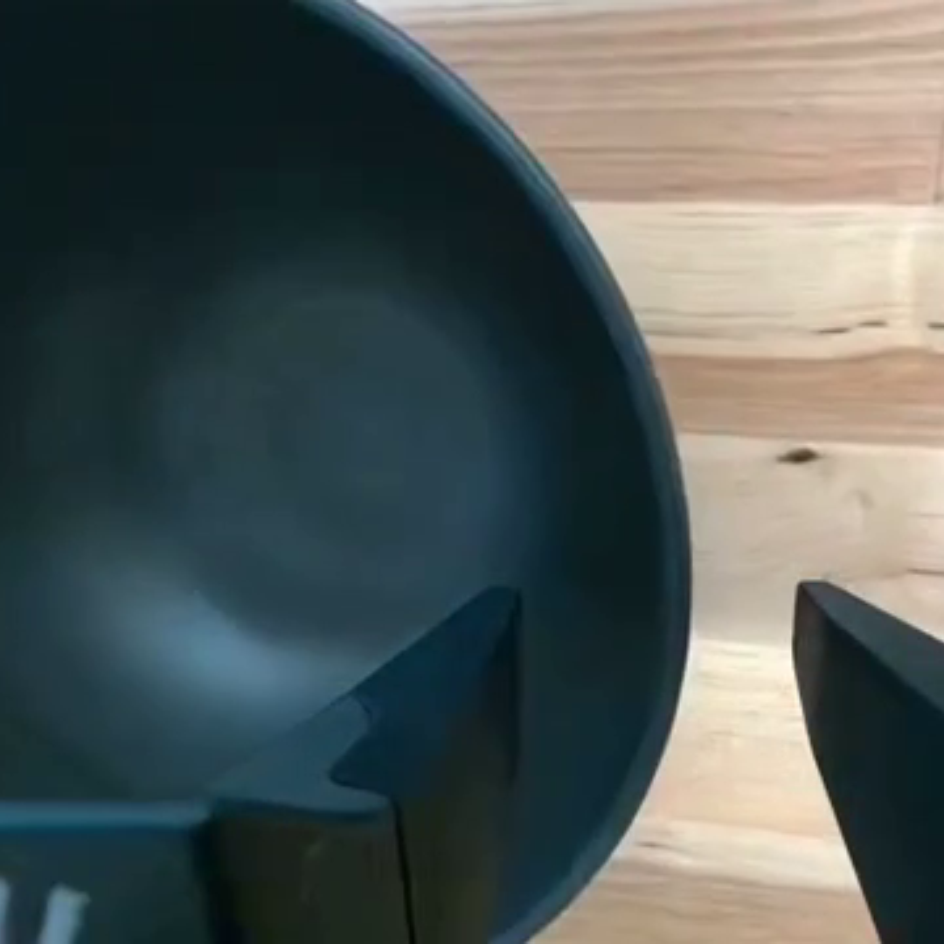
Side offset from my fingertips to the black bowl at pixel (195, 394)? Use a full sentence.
Measured left/right from the fingertips, the black bowl at pixel (195, 394) sits 90 millimetres left.
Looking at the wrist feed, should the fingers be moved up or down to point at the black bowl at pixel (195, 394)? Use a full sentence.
In my own camera frame, to point at the black bowl at pixel (195, 394) I have to go up.
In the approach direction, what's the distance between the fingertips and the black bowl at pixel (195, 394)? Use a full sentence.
The remaining forward travel before the fingers are even with the black bowl at pixel (195, 394) is 71 millimetres.
